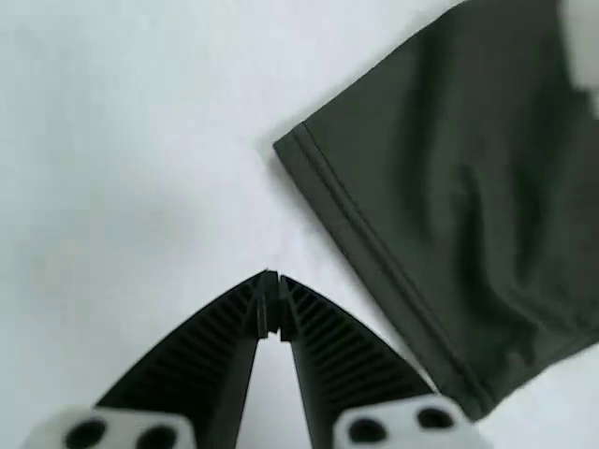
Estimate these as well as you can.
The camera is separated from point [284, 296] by 12.1 centimeters.
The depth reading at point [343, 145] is 21.2 centimeters.
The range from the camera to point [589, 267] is 19.5 centimeters.
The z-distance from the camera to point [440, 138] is 20.2 centimeters.
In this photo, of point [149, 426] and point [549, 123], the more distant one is point [549, 123].
